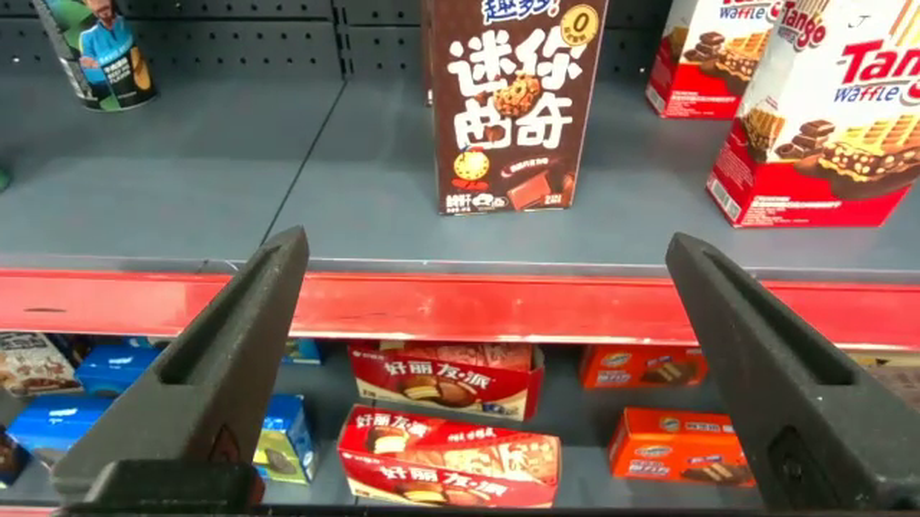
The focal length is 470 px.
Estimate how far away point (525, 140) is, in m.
0.280
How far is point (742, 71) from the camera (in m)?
0.380
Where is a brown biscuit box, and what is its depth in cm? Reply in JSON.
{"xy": [512, 49], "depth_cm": 24.7}
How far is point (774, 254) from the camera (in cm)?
27.7
